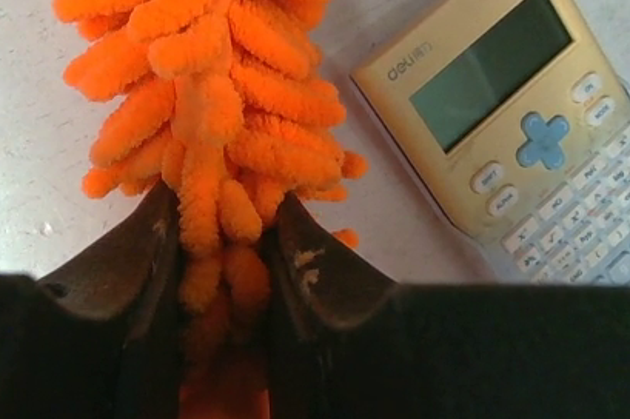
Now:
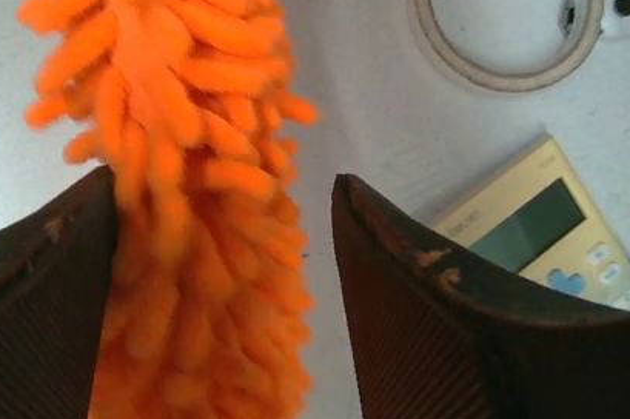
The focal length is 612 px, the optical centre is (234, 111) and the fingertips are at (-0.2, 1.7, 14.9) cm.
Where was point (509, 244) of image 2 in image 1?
[469, 84]
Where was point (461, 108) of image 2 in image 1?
out of view
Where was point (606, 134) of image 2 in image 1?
out of view
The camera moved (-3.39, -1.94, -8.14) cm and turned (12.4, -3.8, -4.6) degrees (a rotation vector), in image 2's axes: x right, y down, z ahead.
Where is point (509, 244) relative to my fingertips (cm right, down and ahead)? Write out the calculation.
Same point in image 1: (469, 84)
Lens distortion: small, but the parallax is too slight for a reliable depth
Depth by eye ≈ 26.4 cm
Right of the camera ≈ 12.0 cm
Down from the camera ≈ 5.8 cm
From the fingertips = (right, down, depth) - fingertips = (12.0, 5.8, 26.4) - (-0.2, 1.7, 14.9) = (12.2, 4.1, 11.5) cm
If I closed now, would that point be between the fingertips? no
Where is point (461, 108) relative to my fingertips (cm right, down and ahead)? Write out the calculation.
Same point in image 1: out of view, so can't triangulate
Depth by eye ≈ 28.3 cm
Right of the camera = (x - centre x) * depth / focal length = (461 - 234) * 28.3 / 612 = 10.5 cm
Down from the camera = (y - centre y) * depth / focal length = (108 - 111) * 28.3 / 612 = -0.1 cm
From the fingertips = (right, down, depth) - fingertips = (10.5, -0.1, 28.3) - (-0.2, 1.7, 14.9) = (10.7, -1.8, 13.4) cm
If I closed now, would that point be between the fingertips? no
